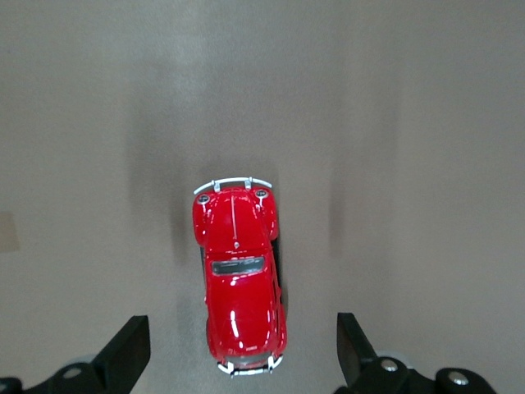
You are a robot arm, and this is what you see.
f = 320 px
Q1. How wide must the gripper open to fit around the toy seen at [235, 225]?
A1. 4 centimetres

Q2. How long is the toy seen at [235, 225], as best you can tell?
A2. 11 centimetres

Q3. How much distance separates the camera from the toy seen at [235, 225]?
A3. 17 centimetres

